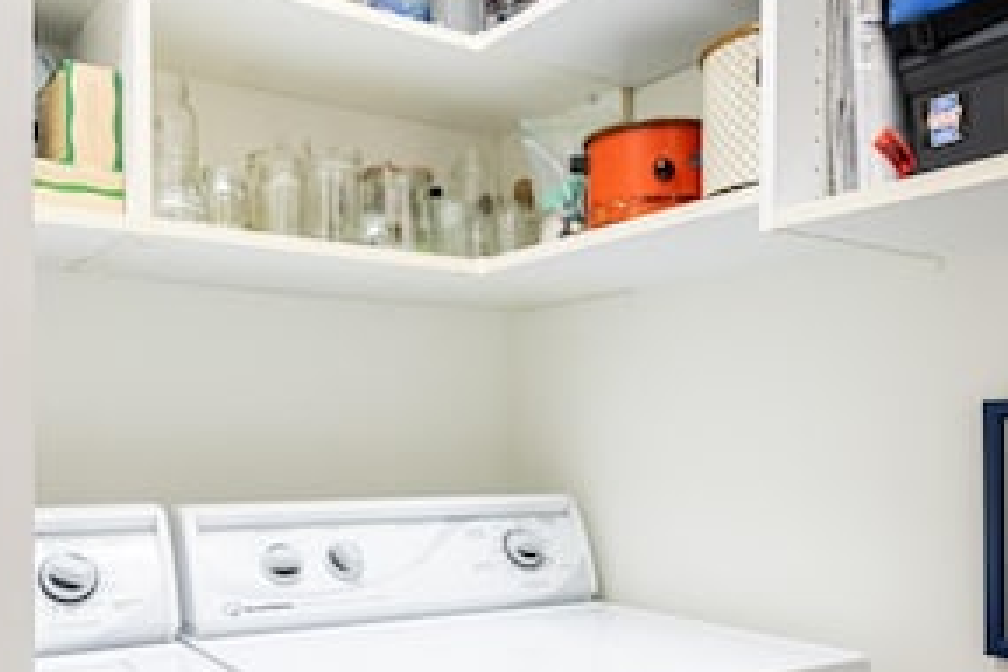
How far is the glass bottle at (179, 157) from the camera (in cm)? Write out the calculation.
Edges: (173, 75), (179, 220)
Actual size ~ 24.6 cm
Apparent size = sqrt((179 - 173)**2 + (220 - 75)**2) = 145 px
Focal length ~ 1020 px
Depth = focal length * actual size / apparent size = 1020 * 24.6 / 145 = 173.0 cm
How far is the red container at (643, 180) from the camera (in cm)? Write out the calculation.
Edges: (583, 173), (703, 173)
Actual size ~ 18.7 cm
Apparent size = 703 - 583 = 120 px
Depth = focal length * actual size / apparent size = 1020 * 18.7 / 120 = 158.9 cm
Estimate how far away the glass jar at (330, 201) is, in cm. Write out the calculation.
Edges: (334, 150), (331, 241)
Actual size ~ 17.2 cm
Apparent size = sqrt((334 - 331)**2 + (241 - 150)**2) = 91 px
Depth = focal length * actual size / apparent size = 1020 * 17.2 / 91 = 192.8 cm
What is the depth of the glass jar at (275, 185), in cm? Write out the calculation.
Edges: (275, 146), (275, 234)
Actual size ~ 16.2 cm
Apparent size = 234 - 146 = 88 px
Depth = focal length * actual size / apparent size = 1020 * 16.2 / 88 = 187.8 cm
